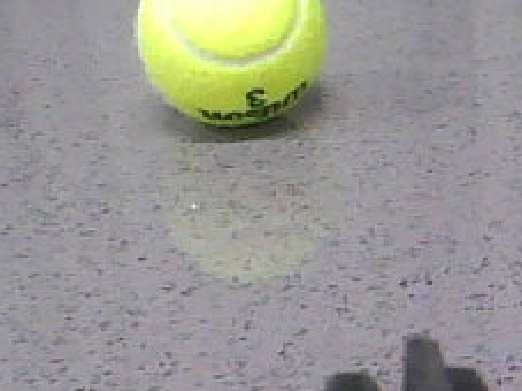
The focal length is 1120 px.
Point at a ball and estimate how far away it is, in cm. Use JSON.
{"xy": [228, 21], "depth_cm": 40.5}
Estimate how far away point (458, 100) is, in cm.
45.1
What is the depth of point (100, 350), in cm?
29.6
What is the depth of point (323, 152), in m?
0.411
